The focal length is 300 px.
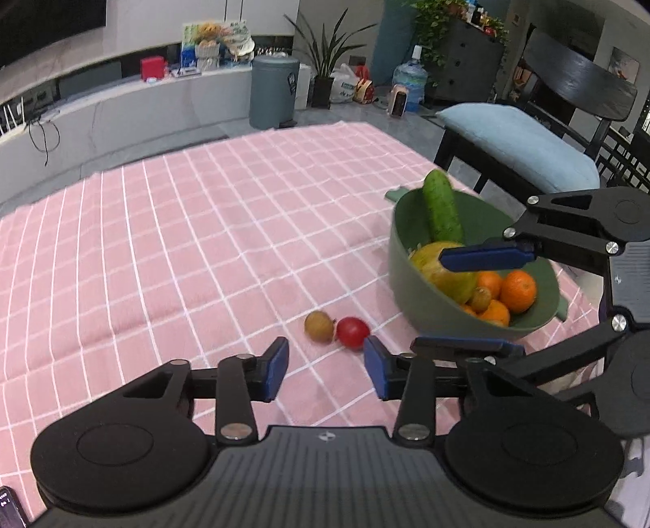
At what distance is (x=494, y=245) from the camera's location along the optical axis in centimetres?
14.5

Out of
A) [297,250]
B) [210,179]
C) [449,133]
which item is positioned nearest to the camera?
[297,250]

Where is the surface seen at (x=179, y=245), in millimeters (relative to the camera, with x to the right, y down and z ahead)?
(-165, -29, 312)

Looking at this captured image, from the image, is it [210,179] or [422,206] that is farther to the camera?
[210,179]

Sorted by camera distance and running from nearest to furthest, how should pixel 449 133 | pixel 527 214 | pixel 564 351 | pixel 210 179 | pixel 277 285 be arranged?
pixel 564 351 < pixel 527 214 < pixel 277 285 < pixel 210 179 < pixel 449 133

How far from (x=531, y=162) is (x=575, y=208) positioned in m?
0.536

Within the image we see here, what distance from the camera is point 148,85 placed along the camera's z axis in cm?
110.0

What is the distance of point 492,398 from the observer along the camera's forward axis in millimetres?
67

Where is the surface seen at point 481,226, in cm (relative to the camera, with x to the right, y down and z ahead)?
(19.2, -5.5, 34.0)

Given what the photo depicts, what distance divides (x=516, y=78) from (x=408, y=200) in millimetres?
4676

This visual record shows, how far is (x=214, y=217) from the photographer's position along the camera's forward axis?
0.351m

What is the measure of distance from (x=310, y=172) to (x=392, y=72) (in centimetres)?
242.8

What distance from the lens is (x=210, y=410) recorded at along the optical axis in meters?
0.203

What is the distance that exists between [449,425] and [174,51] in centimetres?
197.4

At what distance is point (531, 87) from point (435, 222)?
899 millimetres

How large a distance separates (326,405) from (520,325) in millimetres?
199

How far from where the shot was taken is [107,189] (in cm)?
36.4

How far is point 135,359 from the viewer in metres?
0.216

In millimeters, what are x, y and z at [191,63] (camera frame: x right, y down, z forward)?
(-763, -1166, 1291)

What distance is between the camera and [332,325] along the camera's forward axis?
255 mm

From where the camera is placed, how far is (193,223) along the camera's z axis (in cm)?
33.9

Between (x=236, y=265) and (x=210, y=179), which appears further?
(x=210, y=179)

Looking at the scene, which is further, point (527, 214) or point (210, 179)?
point (210, 179)
